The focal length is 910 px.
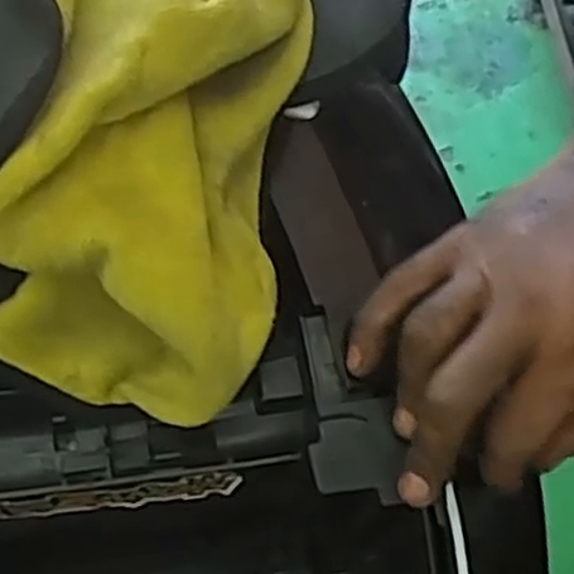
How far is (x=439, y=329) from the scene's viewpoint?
13.46 inches

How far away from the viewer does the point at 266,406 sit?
399mm

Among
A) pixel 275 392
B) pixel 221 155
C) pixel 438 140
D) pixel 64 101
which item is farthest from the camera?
pixel 438 140

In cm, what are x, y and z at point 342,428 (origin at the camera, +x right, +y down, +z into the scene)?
(2.2, 5.7, 37.2)

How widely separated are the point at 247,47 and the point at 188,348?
0.116 m

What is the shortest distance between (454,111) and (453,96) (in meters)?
0.034

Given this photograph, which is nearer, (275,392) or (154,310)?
(154,310)

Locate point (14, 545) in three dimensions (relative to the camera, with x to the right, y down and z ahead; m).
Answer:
(-0.122, 0.116, 0.405)

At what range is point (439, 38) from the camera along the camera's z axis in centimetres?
163.7

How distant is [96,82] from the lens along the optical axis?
1.033ft

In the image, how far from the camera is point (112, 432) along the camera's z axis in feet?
1.266

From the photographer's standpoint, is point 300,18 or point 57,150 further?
point 300,18

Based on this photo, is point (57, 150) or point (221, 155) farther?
point (221, 155)

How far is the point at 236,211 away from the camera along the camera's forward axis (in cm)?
36.9

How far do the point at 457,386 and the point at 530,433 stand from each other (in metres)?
0.040

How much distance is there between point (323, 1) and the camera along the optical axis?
15.78 inches

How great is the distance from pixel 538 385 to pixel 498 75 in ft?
4.357

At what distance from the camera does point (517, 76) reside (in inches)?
60.67

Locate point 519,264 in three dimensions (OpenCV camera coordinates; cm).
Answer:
(8.7, -0.9, 34.6)

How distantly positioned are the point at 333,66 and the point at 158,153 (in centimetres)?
11.5

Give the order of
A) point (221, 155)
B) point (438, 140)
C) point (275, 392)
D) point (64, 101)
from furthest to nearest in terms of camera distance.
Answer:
1. point (438, 140)
2. point (275, 392)
3. point (221, 155)
4. point (64, 101)

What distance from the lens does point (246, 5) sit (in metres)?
0.335

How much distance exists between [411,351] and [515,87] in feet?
4.214
